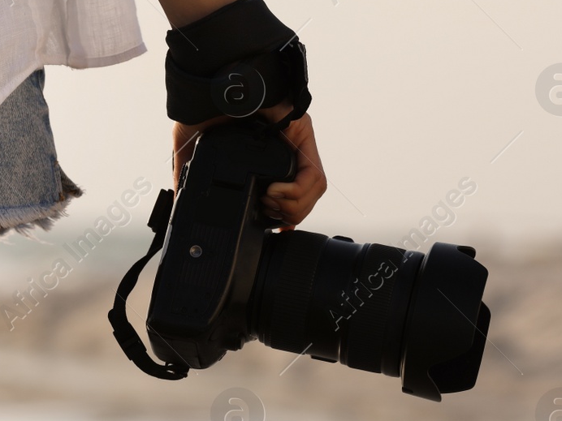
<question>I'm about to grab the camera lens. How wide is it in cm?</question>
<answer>about 7.7 centimeters</answer>
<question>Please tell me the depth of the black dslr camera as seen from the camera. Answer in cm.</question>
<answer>about 98.4 centimeters</answer>
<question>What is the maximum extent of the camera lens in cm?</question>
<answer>about 14.5 centimeters</answer>
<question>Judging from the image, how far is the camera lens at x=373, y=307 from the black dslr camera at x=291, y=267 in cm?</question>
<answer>about 6.4 centimeters</answer>
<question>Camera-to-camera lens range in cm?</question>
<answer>about 100.6 centimeters</answer>
